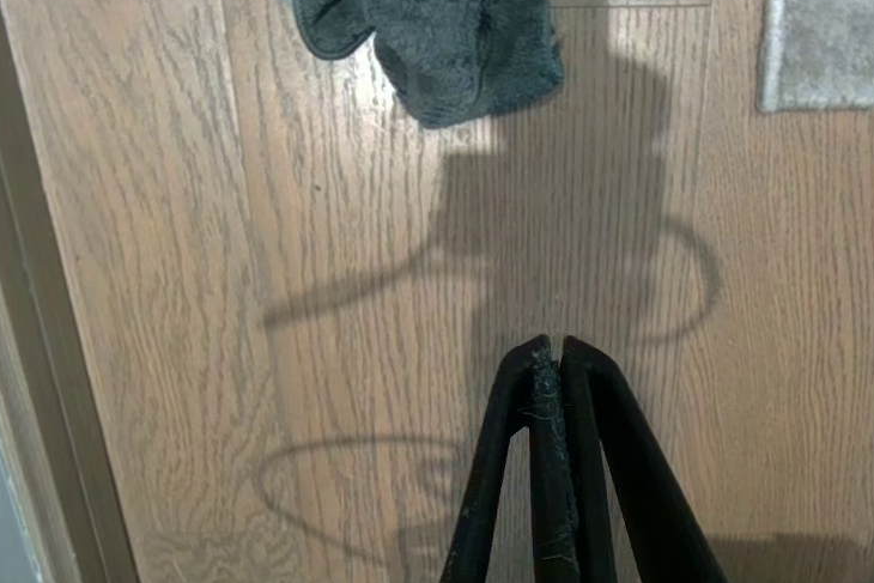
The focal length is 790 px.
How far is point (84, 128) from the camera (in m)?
0.43
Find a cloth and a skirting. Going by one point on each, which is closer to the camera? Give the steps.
Cloth: pixel (439, 36), depth ≈ 34.5 cm
Skirting: pixel (34, 382), depth ≈ 43.5 cm
Depths: 34.5 < 43.5
Answer: cloth
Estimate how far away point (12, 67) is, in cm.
41.3
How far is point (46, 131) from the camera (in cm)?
42.9
